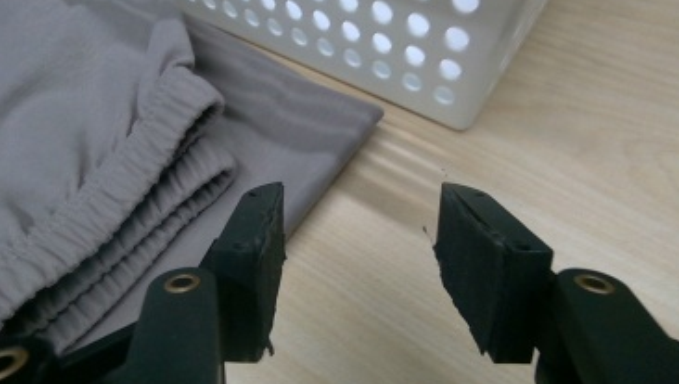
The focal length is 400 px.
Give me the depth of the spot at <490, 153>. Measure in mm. 181 millimeters.
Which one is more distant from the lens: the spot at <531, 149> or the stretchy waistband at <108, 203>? The spot at <531, 149>.
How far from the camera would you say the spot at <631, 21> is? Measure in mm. 212 millimeters.
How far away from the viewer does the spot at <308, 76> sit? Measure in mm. 209 millimeters.
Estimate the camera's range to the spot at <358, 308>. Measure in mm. 153 millimeters.
